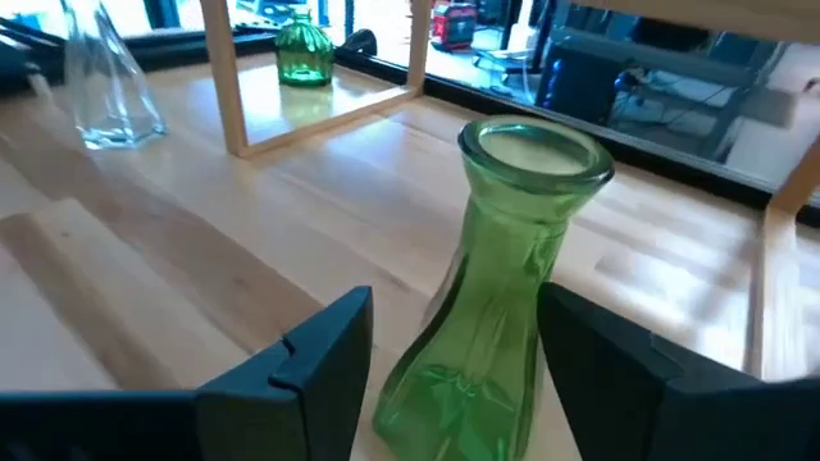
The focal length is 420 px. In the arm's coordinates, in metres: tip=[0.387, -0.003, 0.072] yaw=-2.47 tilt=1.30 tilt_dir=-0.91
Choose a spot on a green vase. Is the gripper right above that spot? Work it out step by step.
Green vase: pixel (493, 307)
Spot straight below the gripper: (457, 301)
Error right in the picture: about 0.010 m
Error up in the picture: about -0.002 m
Picture right, in the arm's axes = (cos(yaw), sin(yaw)) = (cos(-2.47), sin(-2.47)) = (-0.783, -0.622)
Picture up, in the arm's axes = (-sin(yaw), cos(yaw)) = (0.622, -0.783)
Move = error right * picture right + error up * picture up = 0.010 * (-0.783, -0.622) + (-0.002) * (0.622, -0.783) = (-0.009, -0.005) m
New position = tip + move = (0.387, -0.003) + (-0.009, -0.005) = (0.378, -0.008) m
Distance to move = sqrt((-0.009)^2 + (-0.005)^2) = 0.010 m
Lined up (within 0.02 m)? 0.010 < 0.02, so yes
